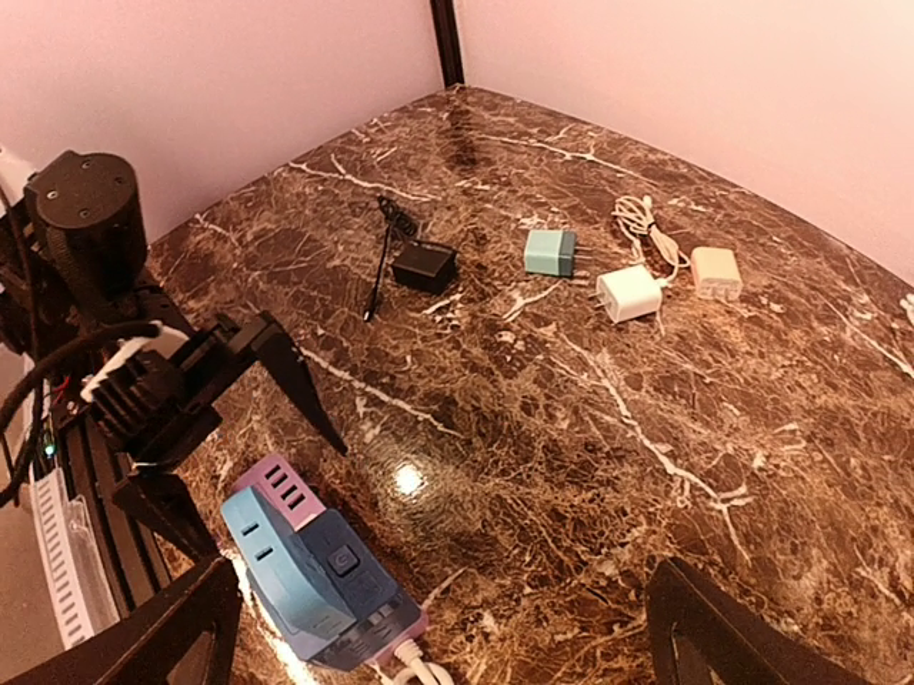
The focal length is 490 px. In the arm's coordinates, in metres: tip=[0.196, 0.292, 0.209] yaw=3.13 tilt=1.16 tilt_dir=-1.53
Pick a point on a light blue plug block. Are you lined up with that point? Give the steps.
Light blue plug block: pixel (293, 584)
Going straight down, the gripper lands at: (489, 658)
Gap right in the image: about -0.061 m
Gap up in the image: about 0.014 m
Image right, in the arm's axes = (cos(yaw), sin(yaw)) = (cos(3.13), sin(3.13)) = (-1.000, 0.012)
Image up, in the arm's axes = (-sin(yaw), cos(yaw)) = (-0.012, -1.000)
Move = gap right * image right + gap up * image up = -0.061 * (-1.000, 0.012) + 0.014 * (-0.012, -1.000) = (0.061, -0.015) m
Target = tip + move = (0.196, 0.292) + (0.061, -0.015) = (0.257, 0.277) m
Length of the move = sqrt(0.061^2 + (-0.015)^2) = 0.063 m
Lined up (within 0.02 m)? 0.063 >= 0.02, so no
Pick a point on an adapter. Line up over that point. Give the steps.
Adapter: pixel (630, 293)
Going straight down, the gripper lands at: (489, 658)
Gap right in the image: about 0.132 m
Gap up in the image: about 0.259 m
Image right, in the arm's axes = (cos(yaw), sin(yaw)) = (cos(3.13), sin(3.13)) = (-1.000, 0.012)
Image up, in the arm's axes = (-sin(yaw), cos(yaw)) = (-0.012, -1.000)
Move = gap right * image right + gap up * image up = 0.132 * (-1.000, 0.012) + 0.259 * (-0.012, -1.000) = (-0.135, -0.257) m
Target = tip + move = (0.196, 0.292) + (-0.135, -0.257) = (0.061, 0.035) m
Length of the move = sqrt((-0.135)^2 + (-0.257)^2) = 0.290 m
Lined up before moving (within 0.02 m)? 0.290 >= 0.02, so no
